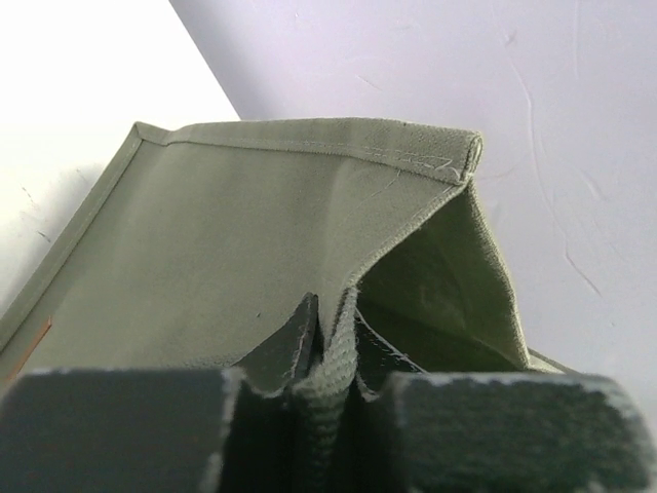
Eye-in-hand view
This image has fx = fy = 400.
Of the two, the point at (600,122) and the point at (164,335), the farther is the point at (600,122).
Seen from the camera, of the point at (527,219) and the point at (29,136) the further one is the point at (527,219).
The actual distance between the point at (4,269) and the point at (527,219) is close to 502 mm.
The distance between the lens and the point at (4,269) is 314 mm.
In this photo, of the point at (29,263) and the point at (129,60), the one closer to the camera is the point at (29,263).
